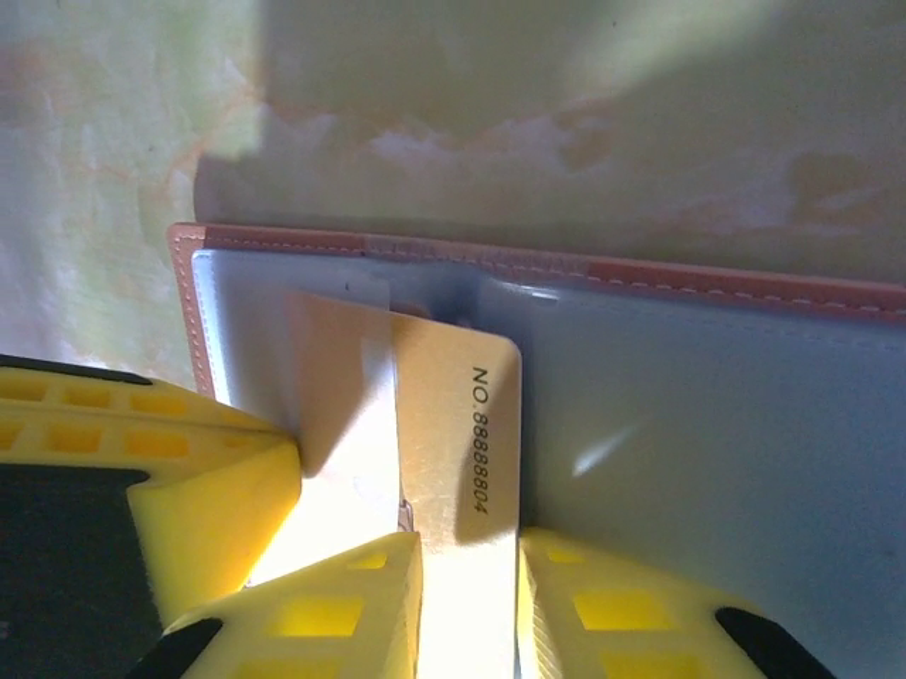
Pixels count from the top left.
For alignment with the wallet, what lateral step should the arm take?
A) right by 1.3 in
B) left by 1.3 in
A
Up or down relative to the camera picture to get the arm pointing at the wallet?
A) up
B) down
A
